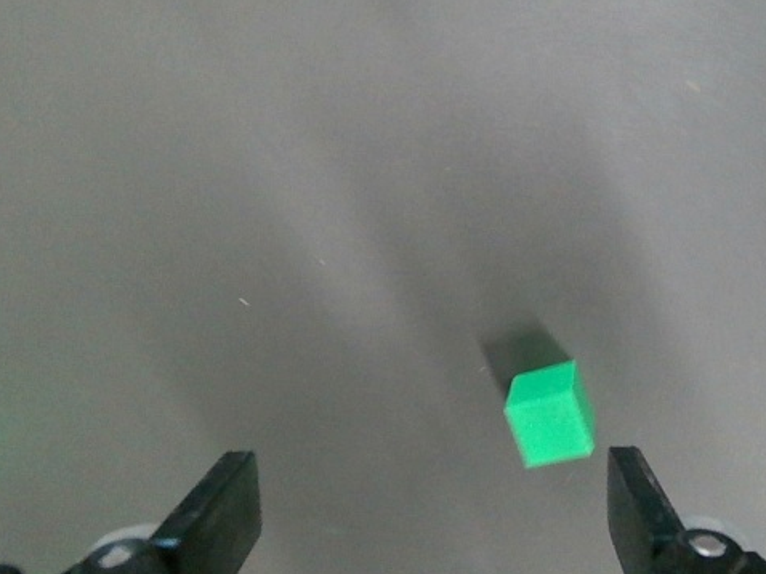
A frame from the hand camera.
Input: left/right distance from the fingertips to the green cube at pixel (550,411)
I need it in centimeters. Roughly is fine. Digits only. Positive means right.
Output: 5
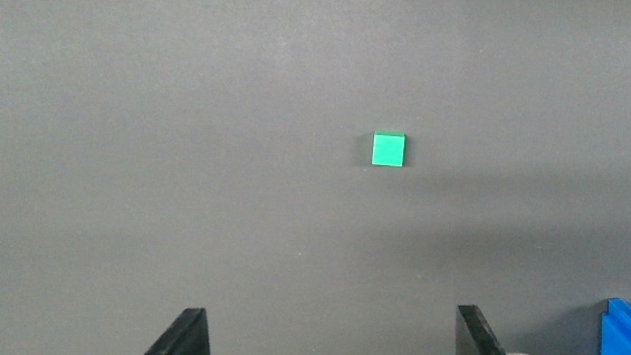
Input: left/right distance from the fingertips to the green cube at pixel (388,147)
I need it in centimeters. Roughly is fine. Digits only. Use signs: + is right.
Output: 4
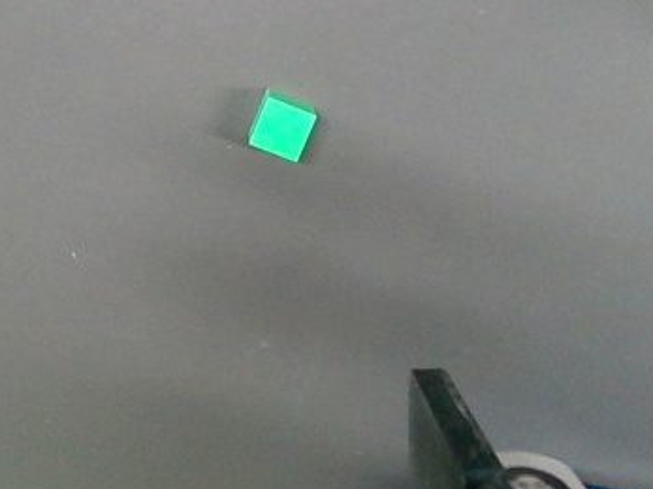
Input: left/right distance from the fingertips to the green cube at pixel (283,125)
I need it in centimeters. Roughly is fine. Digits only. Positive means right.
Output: 4
